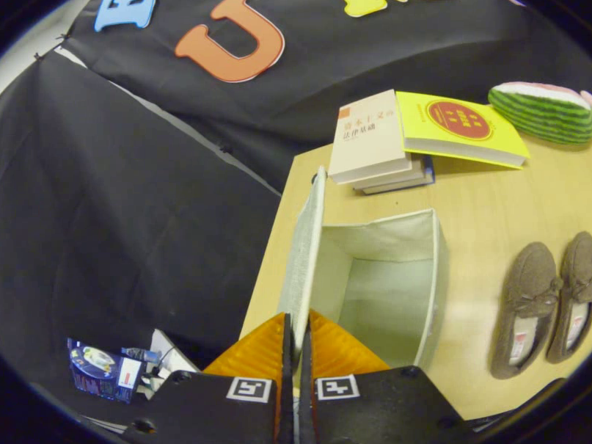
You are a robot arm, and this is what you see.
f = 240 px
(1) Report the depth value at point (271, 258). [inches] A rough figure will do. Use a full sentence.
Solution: Point (271, 258) lies at roughly 25 inches from the camera.
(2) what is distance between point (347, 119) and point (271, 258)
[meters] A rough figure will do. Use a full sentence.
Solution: A straight line from point (347, 119) to point (271, 258) would be 0.46 meters long.
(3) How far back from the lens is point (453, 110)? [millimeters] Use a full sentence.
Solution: From where the picture was taken, point (453, 110) is about 371 millimeters away.
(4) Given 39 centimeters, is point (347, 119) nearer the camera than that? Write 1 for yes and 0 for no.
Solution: 0
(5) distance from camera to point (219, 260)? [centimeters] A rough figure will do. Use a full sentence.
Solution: Point (219, 260) appears at a camera distance of 93 centimeters.
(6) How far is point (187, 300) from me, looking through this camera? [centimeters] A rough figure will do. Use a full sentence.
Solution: From where the picture was taken, point (187, 300) is about 87 centimeters away.
